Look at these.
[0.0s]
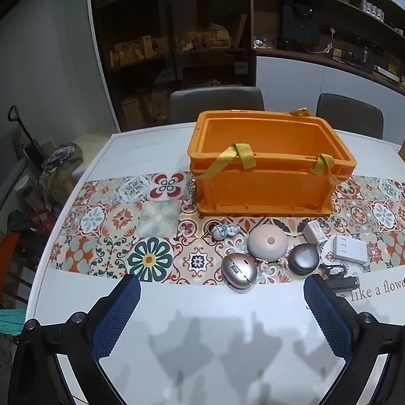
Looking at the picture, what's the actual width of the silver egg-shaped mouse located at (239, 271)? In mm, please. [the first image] Around 56mm
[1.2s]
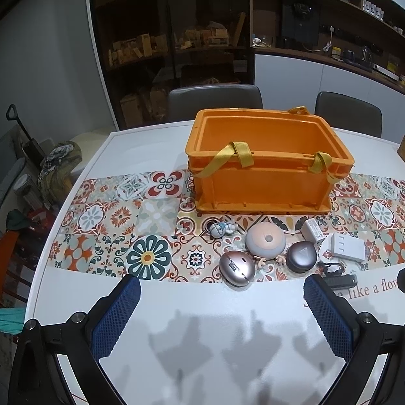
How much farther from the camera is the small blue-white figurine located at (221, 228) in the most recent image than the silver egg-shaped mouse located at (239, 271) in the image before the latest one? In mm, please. 53mm
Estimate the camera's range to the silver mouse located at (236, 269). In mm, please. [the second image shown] Around 303mm
